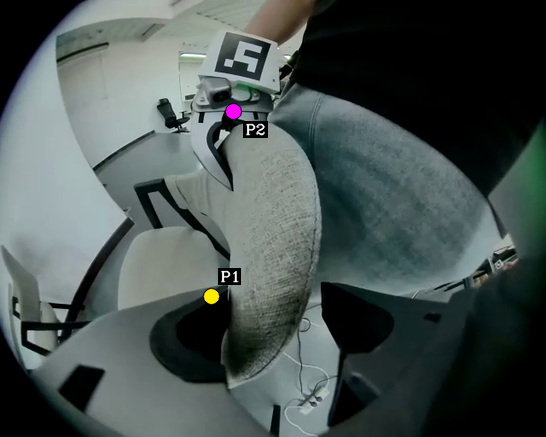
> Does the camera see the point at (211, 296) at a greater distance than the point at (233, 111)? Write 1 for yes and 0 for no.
0
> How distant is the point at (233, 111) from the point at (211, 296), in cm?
17.6 centimetres.
